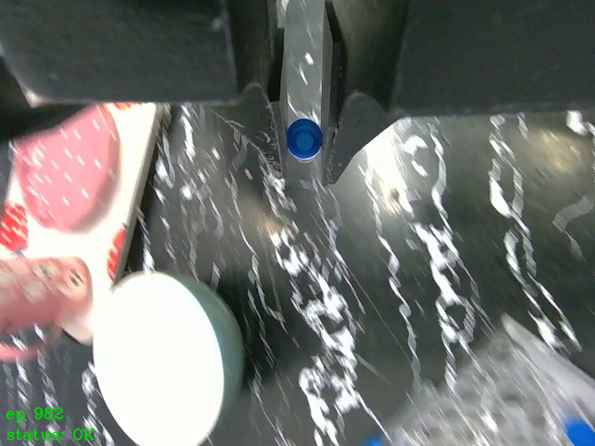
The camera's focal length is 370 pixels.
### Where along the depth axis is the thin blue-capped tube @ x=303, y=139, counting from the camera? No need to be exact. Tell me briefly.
Its depth is about 12 cm.

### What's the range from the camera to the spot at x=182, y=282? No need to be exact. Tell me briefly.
Close to 32 cm.

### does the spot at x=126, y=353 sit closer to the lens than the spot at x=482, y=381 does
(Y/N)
N

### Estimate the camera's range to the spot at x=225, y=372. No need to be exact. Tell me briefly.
Looks like 30 cm.

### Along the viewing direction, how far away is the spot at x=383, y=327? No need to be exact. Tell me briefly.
Somewhere near 31 cm.

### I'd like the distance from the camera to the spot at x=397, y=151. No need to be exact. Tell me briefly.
The depth is 31 cm.

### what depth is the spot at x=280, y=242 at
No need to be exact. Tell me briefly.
The depth is 35 cm.

